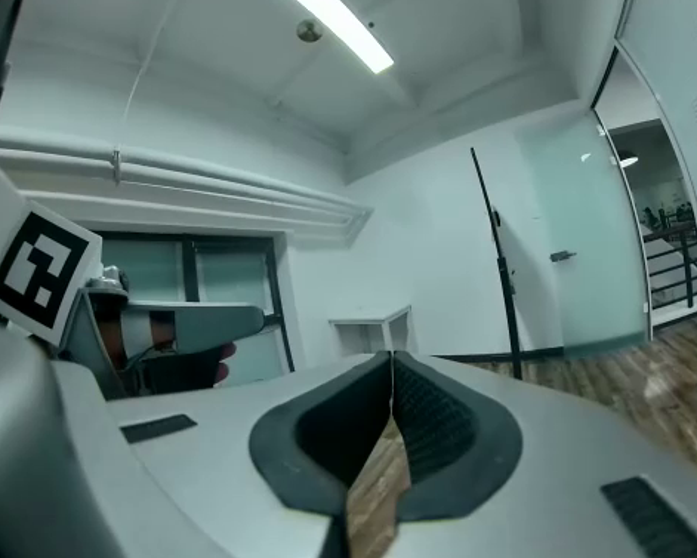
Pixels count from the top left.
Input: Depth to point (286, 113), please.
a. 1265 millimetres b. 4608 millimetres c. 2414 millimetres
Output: c
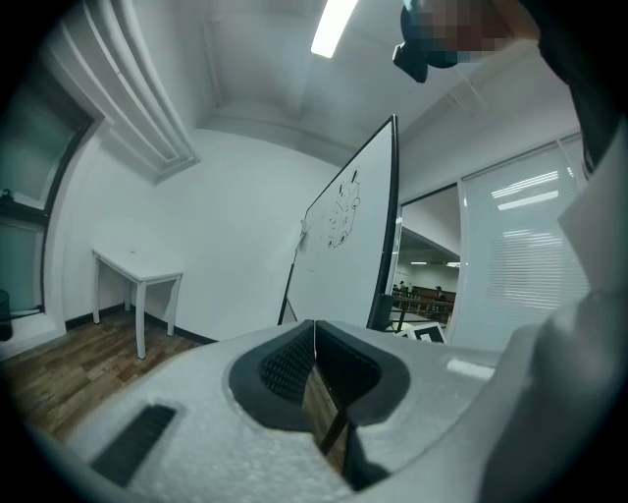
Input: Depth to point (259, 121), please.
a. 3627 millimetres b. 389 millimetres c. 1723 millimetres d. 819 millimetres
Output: c
